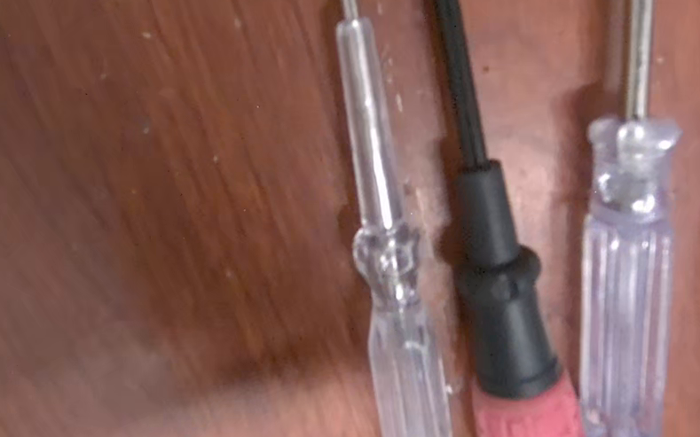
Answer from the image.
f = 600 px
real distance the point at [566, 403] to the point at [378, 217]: 0.051m.
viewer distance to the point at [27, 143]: 0.106m.
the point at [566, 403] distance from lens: 0.118m.
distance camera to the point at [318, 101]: 0.110m.
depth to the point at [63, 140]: 0.106m.
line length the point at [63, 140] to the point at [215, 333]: 0.045m.
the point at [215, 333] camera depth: 0.123m.
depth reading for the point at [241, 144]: 0.110m.
